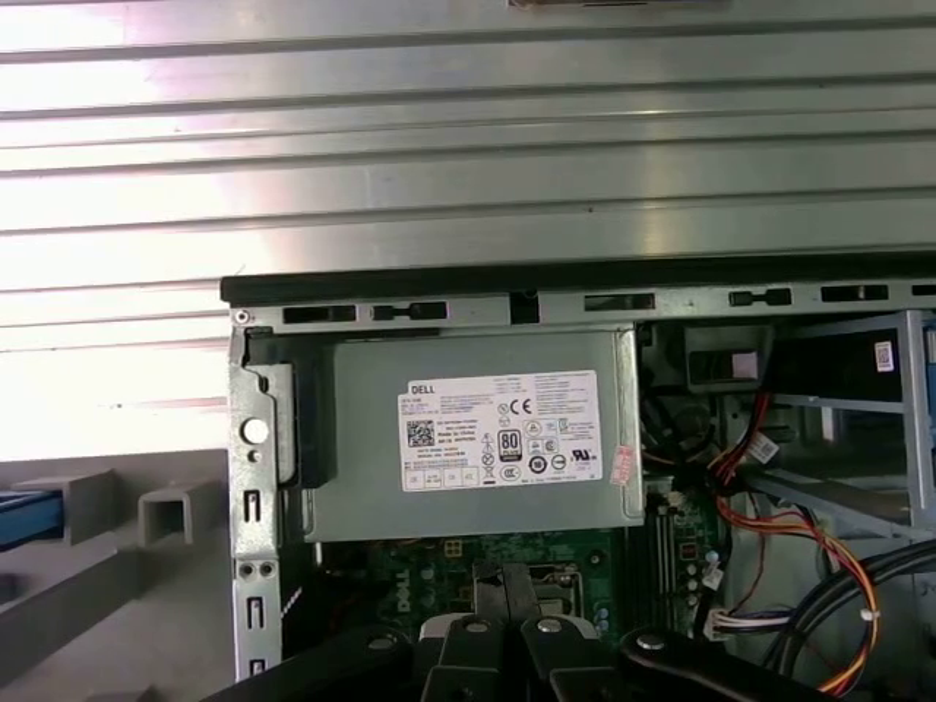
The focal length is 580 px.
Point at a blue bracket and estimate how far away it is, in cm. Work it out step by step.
Location: (31, 515)
Edges: (32, 492), (32, 538)
Span in the image = 538 - 492 = 46 px
Actual span ≈ 2.5 cm
Distance = focal length * actual span / span in the image = 580 * 2.5 / 46 = 31.5 cm
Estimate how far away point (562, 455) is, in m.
0.223
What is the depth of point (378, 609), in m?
0.355
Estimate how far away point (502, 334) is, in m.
0.221
